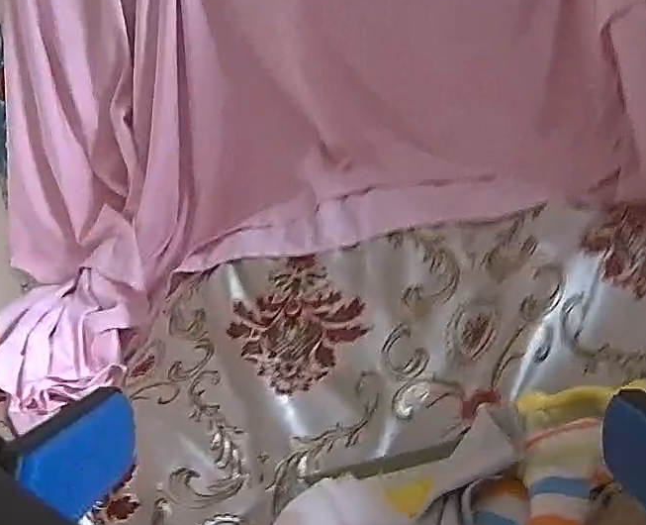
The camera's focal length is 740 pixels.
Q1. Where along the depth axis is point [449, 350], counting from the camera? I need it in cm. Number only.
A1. 68.4

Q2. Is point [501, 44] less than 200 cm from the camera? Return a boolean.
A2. True

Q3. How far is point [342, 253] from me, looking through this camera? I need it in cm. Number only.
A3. 83.3

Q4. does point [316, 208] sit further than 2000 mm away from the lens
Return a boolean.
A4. False

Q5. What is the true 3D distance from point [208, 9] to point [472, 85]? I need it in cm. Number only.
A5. 43.7

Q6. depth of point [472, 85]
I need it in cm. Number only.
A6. 103.7

